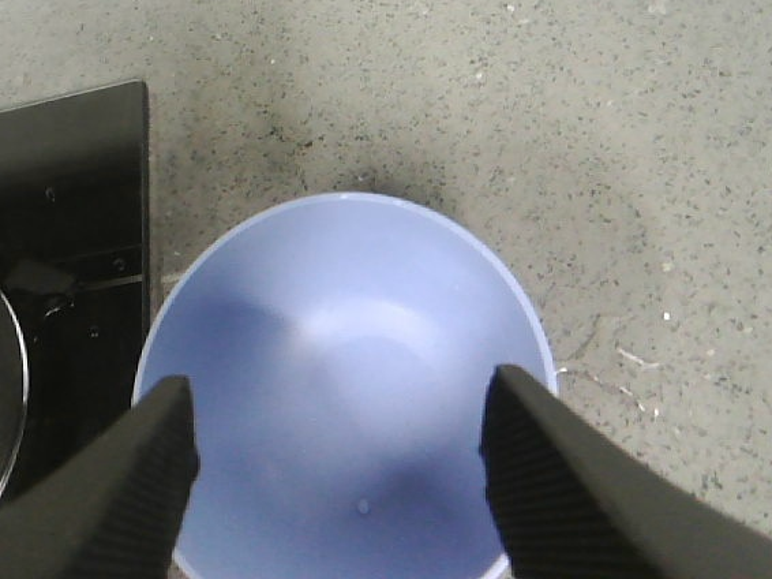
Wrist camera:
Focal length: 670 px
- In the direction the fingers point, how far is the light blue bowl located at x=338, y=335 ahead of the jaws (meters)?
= 0.169
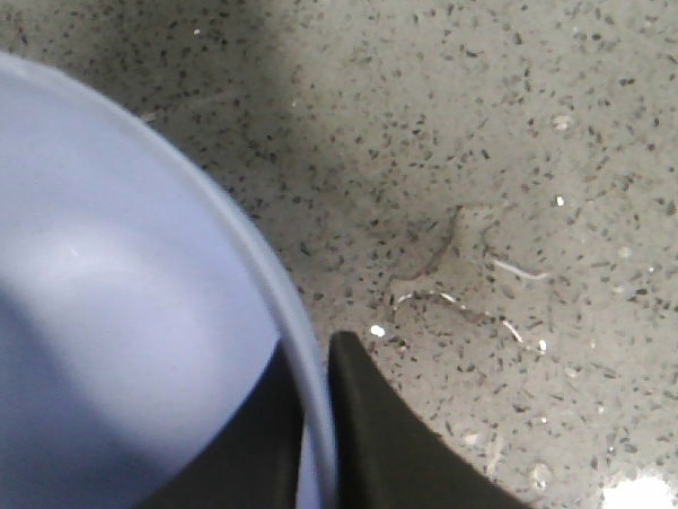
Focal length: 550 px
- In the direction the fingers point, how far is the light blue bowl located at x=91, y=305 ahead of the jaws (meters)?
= 0.029
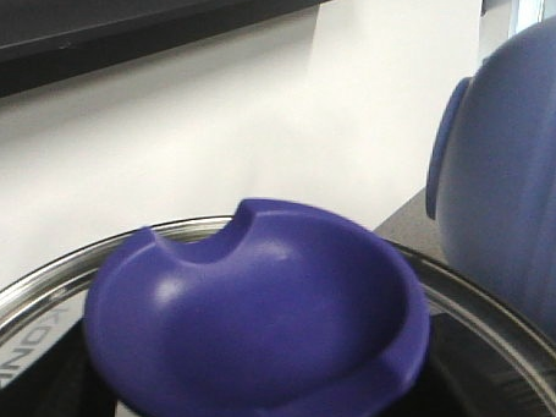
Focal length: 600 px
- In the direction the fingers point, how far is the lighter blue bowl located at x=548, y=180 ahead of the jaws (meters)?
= 0.099
